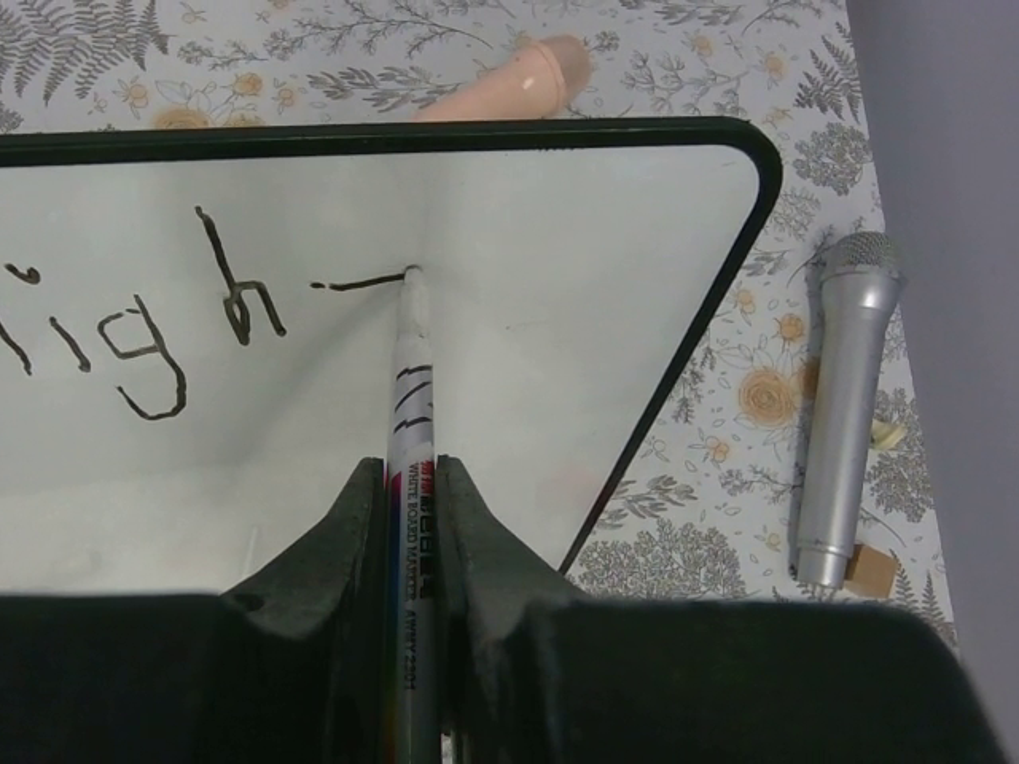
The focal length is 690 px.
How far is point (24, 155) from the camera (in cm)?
14.6
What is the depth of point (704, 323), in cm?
21.7
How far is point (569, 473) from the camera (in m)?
0.283
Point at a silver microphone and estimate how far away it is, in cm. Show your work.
Pixel: (860, 277)
Edge pixels: (803, 582), (872, 232)
Apparent span = sqrt((872 - 803)^2 + (582 - 232)^2) = 357 px
Real span: about 23.1 cm
Depth = focal length * real span / apparent span = 690 * 23.1 / 357 = 44.6 cm
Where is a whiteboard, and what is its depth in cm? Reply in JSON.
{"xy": [21, 428], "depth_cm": 21.4}
